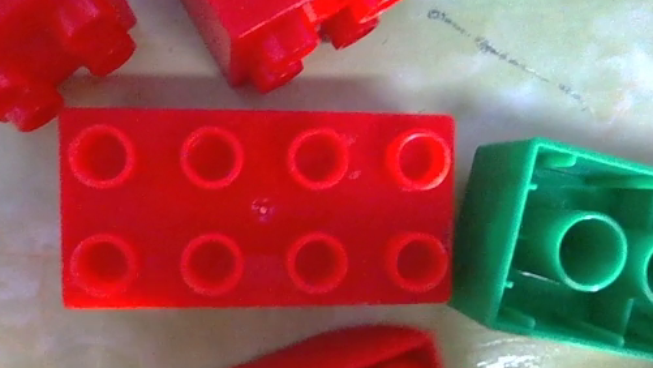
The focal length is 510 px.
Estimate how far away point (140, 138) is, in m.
0.077
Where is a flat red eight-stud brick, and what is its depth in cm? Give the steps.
Pixel: (257, 209)
Endpoints: (60, 208), (454, 208)
Apparent size = 454 - 60 = 394 px
Real size ~ 6.1 cm
Depth = focal length * real size / apparent size = 510 * 6.1 / 394 = 7.9 cm
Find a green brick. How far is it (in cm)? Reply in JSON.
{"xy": [579, 248], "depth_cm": 8.9}
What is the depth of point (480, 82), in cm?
10.3
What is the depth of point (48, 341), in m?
0.099
